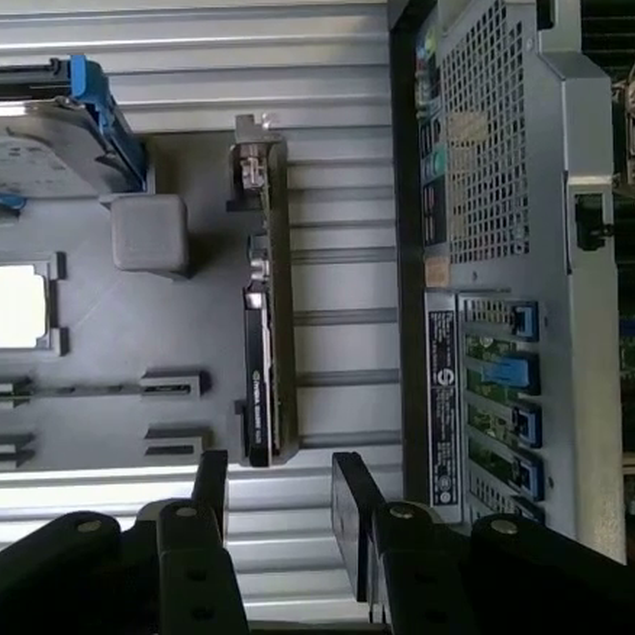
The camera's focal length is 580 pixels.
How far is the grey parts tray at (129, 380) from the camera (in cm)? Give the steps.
Real size ≈ 16.5 cm
Edge pixels: (99, 202), (109, 466)
Apparent size = √((109 - 99)² + (466 - 202)²) = 264 px
Distance from the camera = focal length × real size / apparent size = 580 × 16.5 / 264 = 36.2 cm
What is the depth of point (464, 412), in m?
0.34
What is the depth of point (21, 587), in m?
0.09
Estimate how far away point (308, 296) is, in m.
0.37
